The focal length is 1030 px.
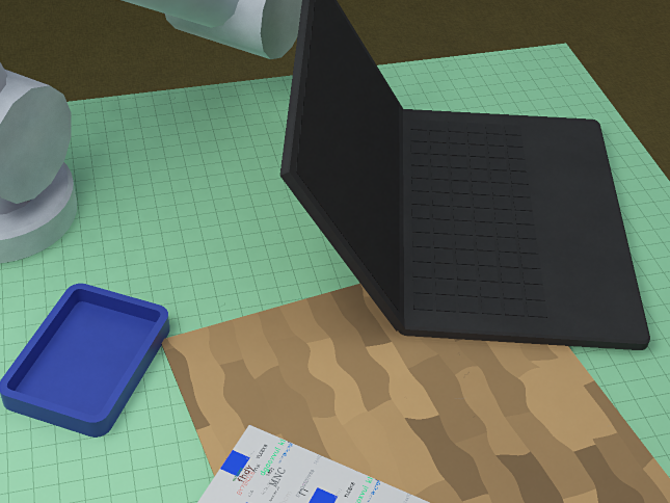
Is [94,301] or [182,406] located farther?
[94,301]

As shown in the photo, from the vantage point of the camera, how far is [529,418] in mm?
802

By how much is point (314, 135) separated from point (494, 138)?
288 millimetres

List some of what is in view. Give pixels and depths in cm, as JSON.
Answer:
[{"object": "laptop", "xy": [457, 205], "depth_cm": 95.8}, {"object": "tray", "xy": [85, 360], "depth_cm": 82.3}]

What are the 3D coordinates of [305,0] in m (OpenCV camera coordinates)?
(-0.026, -0.222, 0.910)

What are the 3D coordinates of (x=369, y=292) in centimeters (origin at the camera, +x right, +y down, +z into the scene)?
(2.7, 3.3, 82.0)

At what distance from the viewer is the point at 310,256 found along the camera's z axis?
0.92m

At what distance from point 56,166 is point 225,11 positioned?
0.22m

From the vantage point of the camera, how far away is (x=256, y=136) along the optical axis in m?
1.05

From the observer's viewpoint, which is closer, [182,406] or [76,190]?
[182,406]

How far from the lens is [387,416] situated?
2.615ft

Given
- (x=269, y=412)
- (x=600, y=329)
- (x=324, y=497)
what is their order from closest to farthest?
(x=324, y=497)
(x=269, y=412)
(x=600, y=329)

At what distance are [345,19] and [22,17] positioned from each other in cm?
162.3

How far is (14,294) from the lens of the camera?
0.88m

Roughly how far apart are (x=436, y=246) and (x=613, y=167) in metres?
0.23

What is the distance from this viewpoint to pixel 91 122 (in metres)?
1.05

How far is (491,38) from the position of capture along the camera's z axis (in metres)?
2.39

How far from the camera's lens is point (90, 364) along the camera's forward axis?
32.29 inches
